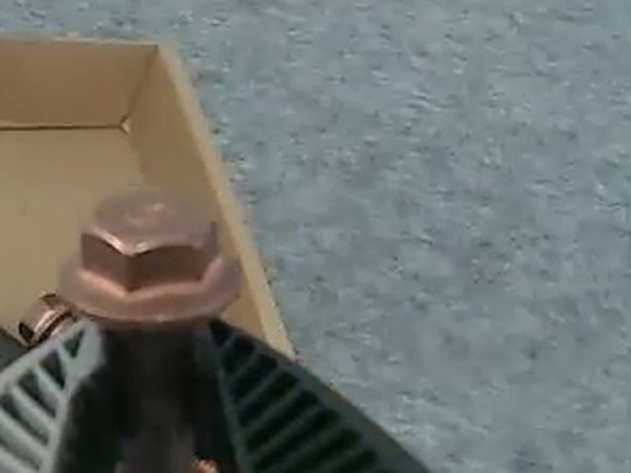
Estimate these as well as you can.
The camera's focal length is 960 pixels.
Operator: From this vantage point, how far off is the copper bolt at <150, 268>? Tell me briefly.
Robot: Roughly 10.9cm from the viewpoint.
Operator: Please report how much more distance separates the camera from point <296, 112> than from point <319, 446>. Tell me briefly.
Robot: 28.4cm more distance.
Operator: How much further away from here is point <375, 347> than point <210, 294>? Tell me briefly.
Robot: Close to 20.7cm.
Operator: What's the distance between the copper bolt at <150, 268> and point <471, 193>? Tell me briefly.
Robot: It comes to 29.0cm.
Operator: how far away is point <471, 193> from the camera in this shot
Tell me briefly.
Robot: 38.7cm or so.
